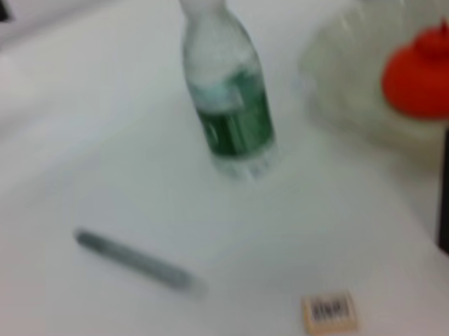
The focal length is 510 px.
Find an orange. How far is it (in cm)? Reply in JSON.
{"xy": [434, 71], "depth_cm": 42.0}
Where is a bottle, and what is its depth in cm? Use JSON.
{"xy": [226, 94], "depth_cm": 38.6}
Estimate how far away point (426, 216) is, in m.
0.38
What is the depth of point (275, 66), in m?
0.57
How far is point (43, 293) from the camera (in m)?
0.41
